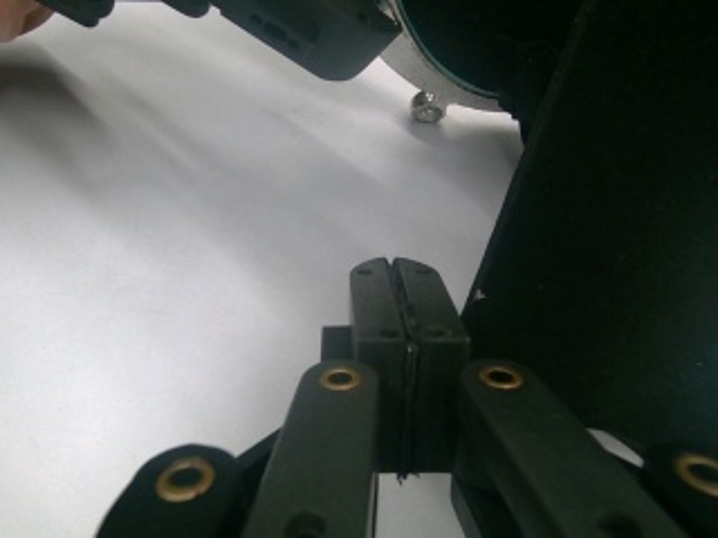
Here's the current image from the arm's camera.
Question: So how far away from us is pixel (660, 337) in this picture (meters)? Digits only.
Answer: 0.106

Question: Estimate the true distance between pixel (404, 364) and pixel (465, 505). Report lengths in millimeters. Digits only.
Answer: 21

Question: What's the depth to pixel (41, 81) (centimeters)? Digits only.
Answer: 17.8

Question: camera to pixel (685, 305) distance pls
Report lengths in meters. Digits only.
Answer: 0.105

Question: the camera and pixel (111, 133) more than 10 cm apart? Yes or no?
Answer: yes

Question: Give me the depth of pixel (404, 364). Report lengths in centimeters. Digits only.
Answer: 7.3

